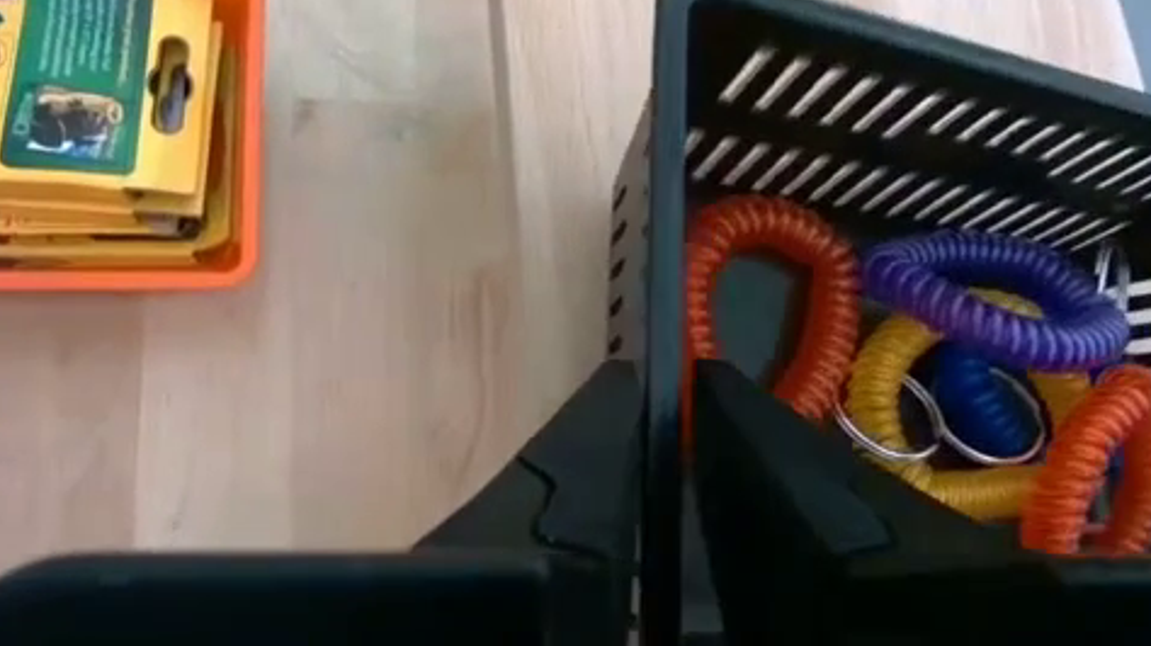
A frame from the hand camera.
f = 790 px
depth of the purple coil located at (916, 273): 16.8 centimeters
